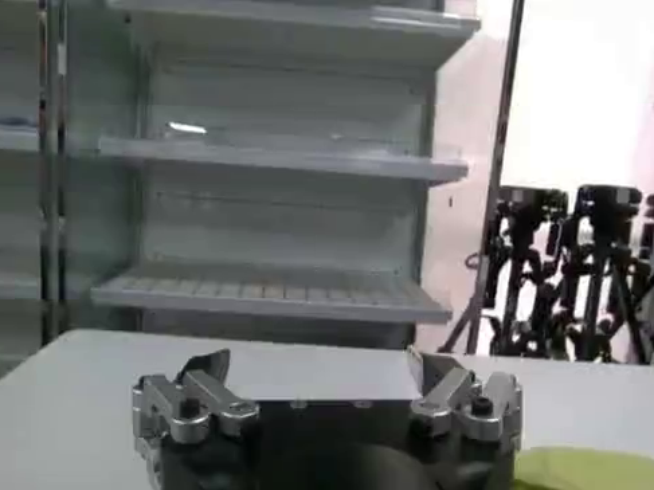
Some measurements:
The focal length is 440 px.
Give me the range from the camera to the spot at pixel [11, 165]. 1.34 meters
From where this photo was taken, how far away is the spot at pixel [203, 275]? 1.26 meters
What's the camera's distance to the spot at pixel [85, 436]? 0.38 meters
Report the depth difference of the spot at pixel [519, 134] with respect to the spot at pixel [228, 128]. 0.29 meters
Kindly provide the distance between the spot at pixel [49, 101] and the spot at pixel [85, 436]. 0.77 meters
Measure the spot at pixel [11, 165] to the spot at pixel [7, 424], straight line. 1.26 meters
what depth is the spot at pixel [7, 424] at 0.38 meters
